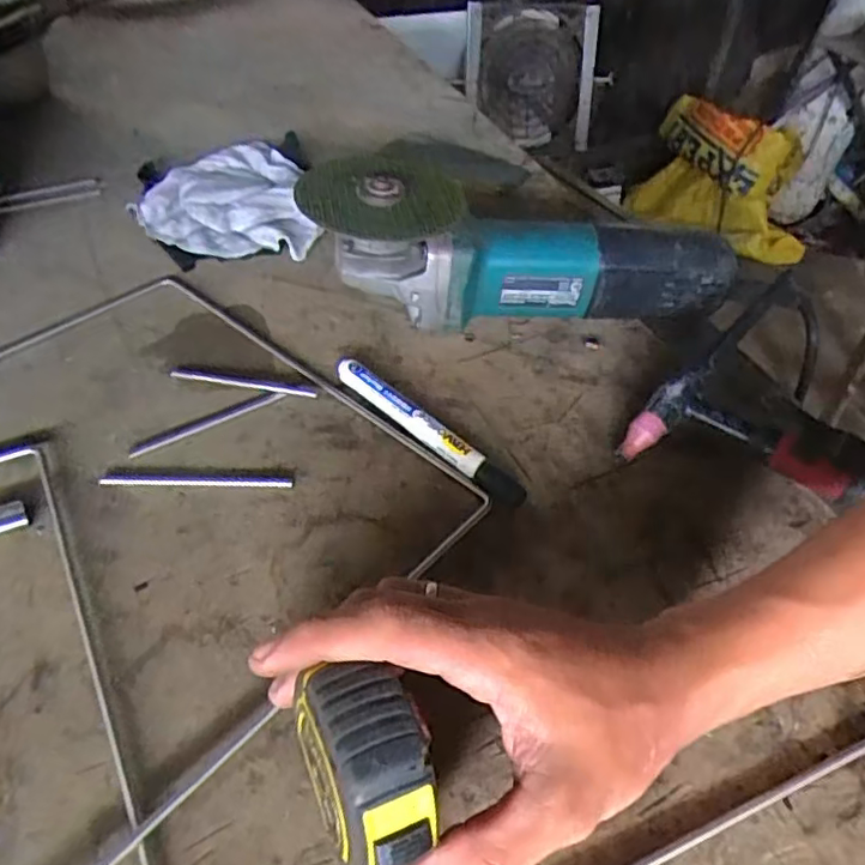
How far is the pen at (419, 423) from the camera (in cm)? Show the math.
Edges: (337, 363), (523, 501)
Real size parallel to the image plane ≈ 13.2 cm
Size in the image = √((523 − 337)² + (501 − 363)²) = 232 px
Focal length ≈ 720 px
Depth = focal length × real size ÷ size in the image = 720 × 13.2 ÷ 232 = 41.0 cm
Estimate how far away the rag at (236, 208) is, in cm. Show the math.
Edges: (135, 221), (317, 224)
Real size parallel to the image plane ≈ 14.6 cm
Size in the image = √((317 − 135)² + (224 − 221)²) = 182 px
Depth = focal length × real size ÷ size in the image = 720 × 14.6 ÷ 182 = 57.8 cm
